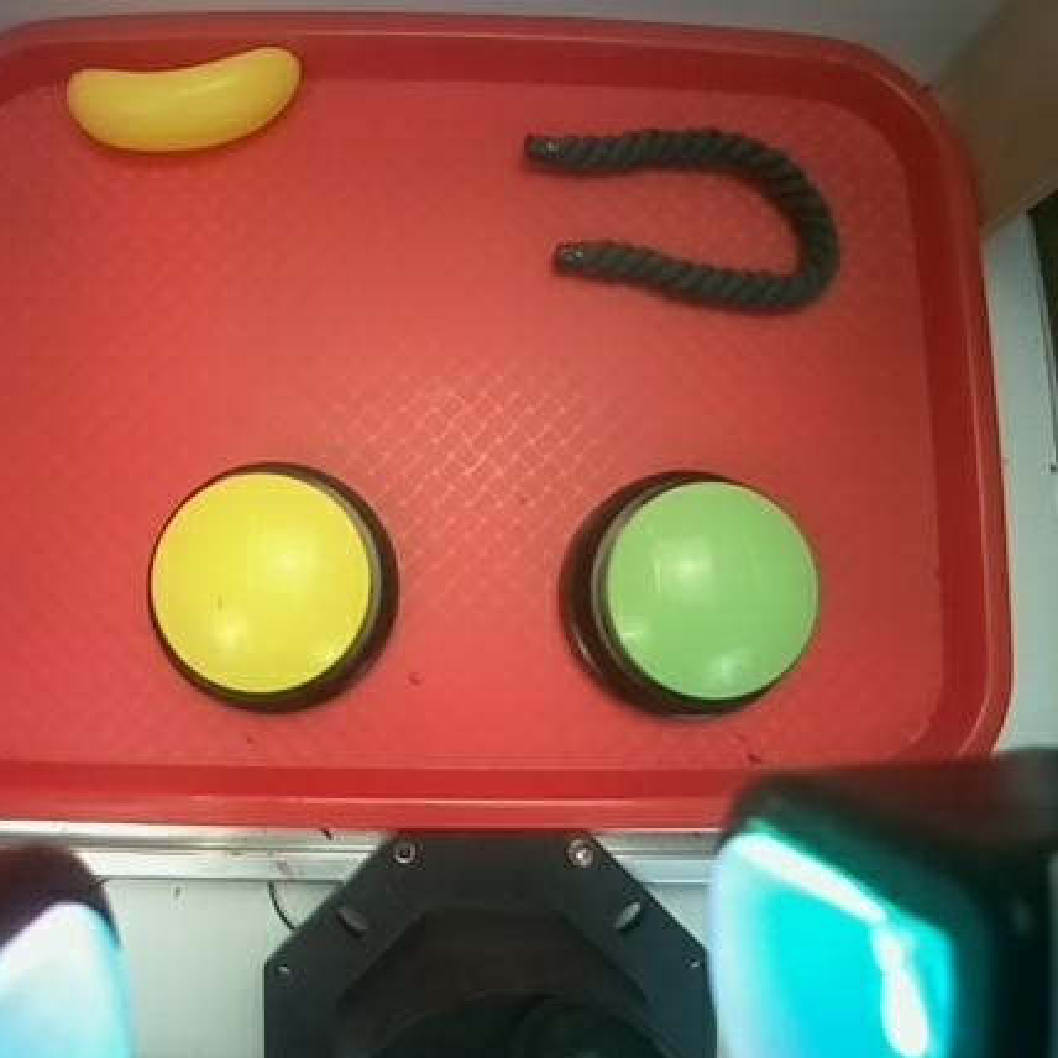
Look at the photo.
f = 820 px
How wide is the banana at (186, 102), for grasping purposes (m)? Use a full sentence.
The width across the banana at (186, 102) works out to 0.030 meters.
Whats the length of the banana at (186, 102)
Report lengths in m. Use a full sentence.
Measured along its longest side, the banana at (186, 102) is about 0.086 meters.
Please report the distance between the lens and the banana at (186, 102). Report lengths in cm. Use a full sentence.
The camera sees the banana at (186, 102) at a depth of 28.9 centimeters.
